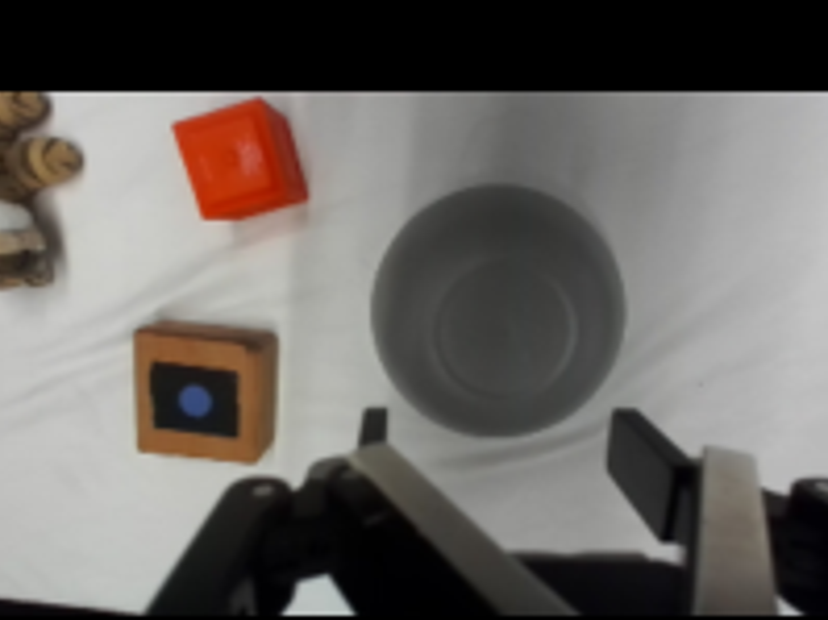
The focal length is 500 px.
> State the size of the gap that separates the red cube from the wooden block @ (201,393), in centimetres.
7.7
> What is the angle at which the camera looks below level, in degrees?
82
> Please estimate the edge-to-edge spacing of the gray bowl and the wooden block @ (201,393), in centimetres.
7.5
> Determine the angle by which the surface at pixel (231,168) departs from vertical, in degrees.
87
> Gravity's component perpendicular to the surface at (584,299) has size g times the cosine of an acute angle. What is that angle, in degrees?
18
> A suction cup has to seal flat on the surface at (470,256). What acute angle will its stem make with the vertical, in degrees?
20
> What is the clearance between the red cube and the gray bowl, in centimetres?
6.0
